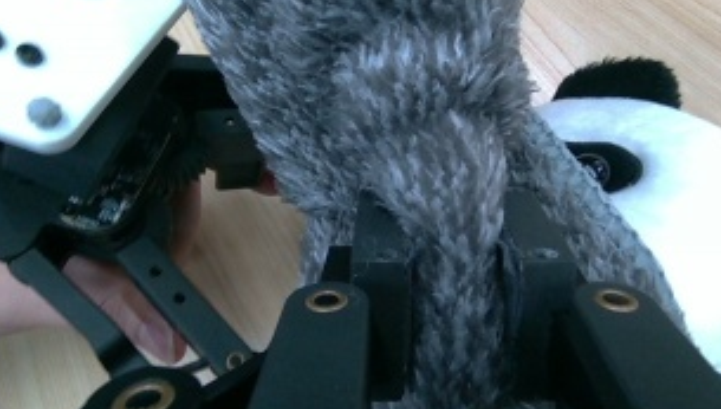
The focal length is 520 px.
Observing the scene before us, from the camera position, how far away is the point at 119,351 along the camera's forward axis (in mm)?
138

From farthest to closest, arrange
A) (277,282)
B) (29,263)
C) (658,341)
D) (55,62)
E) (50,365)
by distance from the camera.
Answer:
(50,365), (277,282), (29,263), (55,62), (658,341)

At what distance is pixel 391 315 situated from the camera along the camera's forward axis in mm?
76

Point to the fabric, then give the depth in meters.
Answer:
(395, 57), 0.079 meters

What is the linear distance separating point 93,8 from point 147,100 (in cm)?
3.4

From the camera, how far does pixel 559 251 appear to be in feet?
0.239

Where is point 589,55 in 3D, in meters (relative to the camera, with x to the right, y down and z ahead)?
(0.109, -0.070, 0.233)

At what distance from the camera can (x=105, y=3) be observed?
0.401 ft

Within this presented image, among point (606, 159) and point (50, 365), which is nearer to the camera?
point (606, 159)

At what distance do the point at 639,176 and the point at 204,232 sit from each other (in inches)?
8.51

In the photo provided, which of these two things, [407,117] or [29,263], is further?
[29,263]

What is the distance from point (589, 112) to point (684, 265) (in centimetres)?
6.2

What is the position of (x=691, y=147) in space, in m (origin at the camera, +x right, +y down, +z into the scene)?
(0.083, -0.014, 0.122)

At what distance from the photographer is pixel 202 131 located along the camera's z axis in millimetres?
170

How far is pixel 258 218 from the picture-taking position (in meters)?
0.267

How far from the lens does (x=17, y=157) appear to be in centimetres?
13.3

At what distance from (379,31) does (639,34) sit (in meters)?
0.202

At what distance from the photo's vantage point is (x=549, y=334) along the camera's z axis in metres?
0.074
